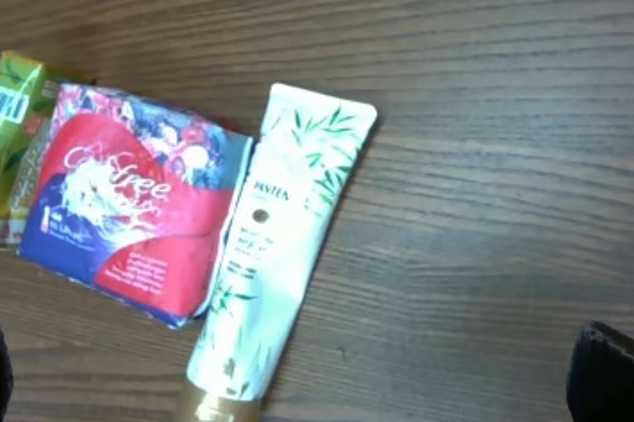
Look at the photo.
Along the tool's pointing axis, how far past the tip is the barcode?
(A) 14.5 cm (B) 28.6 cm

B

Can you confirm the barcode lies to the right of the end effector?
(A) No (B) Yes

A

